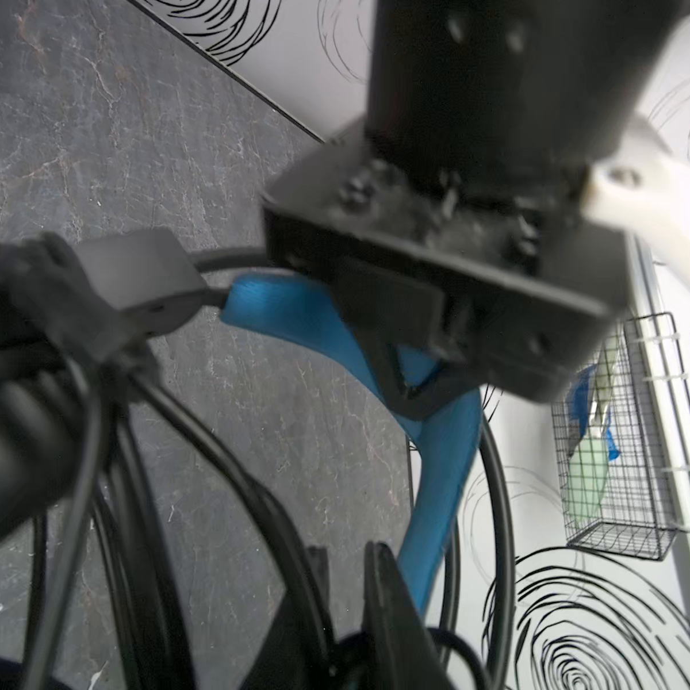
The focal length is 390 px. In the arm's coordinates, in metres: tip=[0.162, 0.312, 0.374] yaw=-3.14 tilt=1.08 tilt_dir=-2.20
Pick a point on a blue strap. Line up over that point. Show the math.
Blue strap: at (283, 307)
Going straight down, the gripper lands at: (17, 509)
Offset right in the image ~ -0.003 m
Offset up in the image ~ 0.070 m
Image right, in the arm's axes = (cos(yaw), sin(yaw)) = (cos(-3.14), sin(-3.14)) = (-1.000, -0.002)
Image up, in the arm's axes = (-sin(yaw), cos(yaw)) = (0.002, -1.000)
Move = offset right * image right + offset up * image up = -0.003 * (-1.000, -0.002) + 0.070 * (0.002, -1.000) = (0.003, -0.070) m
Goal = tip + move = (0.162, 0.312) + (0.003, -0.070) = (0.165, 0.242) m
Length of the move = sqrt(0.003**2 + (-0.070)**2) = 0.070 m
Lined up to begin with (within 0.02 m)? 0.070 >= 0.02, so no
